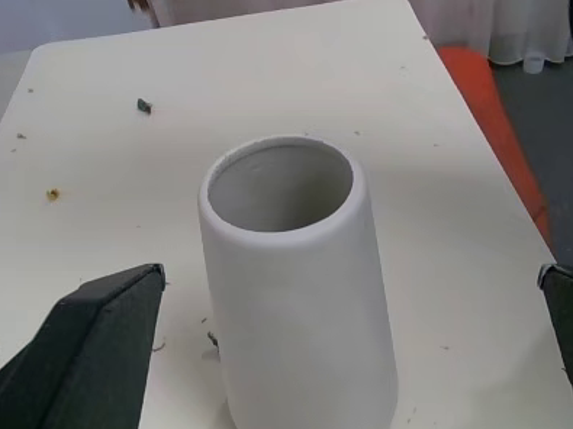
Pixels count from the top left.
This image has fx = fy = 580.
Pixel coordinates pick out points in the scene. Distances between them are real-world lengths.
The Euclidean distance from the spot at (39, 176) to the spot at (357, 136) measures 249 mm.
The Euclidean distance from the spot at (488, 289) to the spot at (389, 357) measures 106 mm.
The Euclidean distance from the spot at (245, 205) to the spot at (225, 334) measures 49 mm.
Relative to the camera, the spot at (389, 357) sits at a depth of 237 mm.
